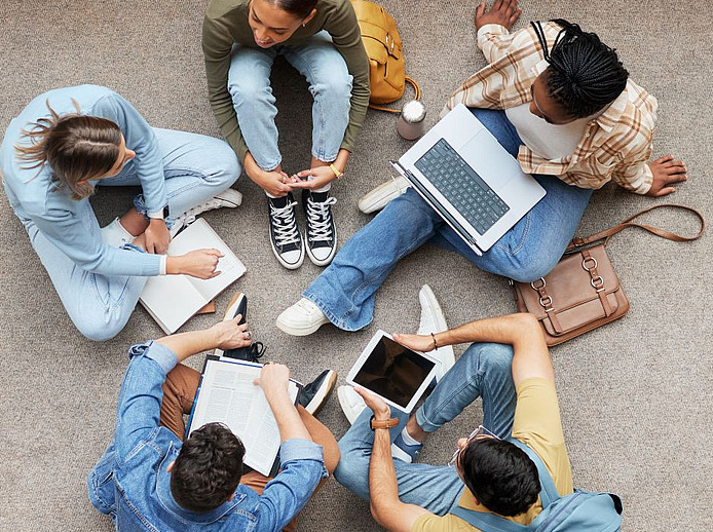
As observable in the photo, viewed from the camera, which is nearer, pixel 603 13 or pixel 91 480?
pixel 91 480

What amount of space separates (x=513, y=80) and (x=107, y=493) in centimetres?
164

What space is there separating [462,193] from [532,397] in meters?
0.68

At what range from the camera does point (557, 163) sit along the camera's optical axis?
217cm

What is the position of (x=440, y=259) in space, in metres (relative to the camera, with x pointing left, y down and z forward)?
(-0.27, -0.02, 2.49)

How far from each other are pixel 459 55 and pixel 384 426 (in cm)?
129

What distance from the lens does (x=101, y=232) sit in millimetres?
2199

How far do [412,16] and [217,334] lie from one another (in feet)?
4.16

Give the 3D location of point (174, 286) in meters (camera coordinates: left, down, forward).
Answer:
(0.58, 0.06, 2.39)

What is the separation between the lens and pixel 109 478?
2132mm

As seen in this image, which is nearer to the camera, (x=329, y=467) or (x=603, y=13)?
(x=329, y=467)

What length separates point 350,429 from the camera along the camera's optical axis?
7.39ft

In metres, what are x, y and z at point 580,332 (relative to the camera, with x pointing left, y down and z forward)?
(-0.71, 0.21, 2.40)

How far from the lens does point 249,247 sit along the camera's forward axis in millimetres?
2476

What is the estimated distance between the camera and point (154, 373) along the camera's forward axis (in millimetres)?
1961

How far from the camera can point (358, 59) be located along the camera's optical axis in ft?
7.42

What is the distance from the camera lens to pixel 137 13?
255cm

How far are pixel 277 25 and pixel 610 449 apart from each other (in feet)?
5.34

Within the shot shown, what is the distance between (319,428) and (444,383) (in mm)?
393

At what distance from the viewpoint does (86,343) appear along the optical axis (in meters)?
2.40
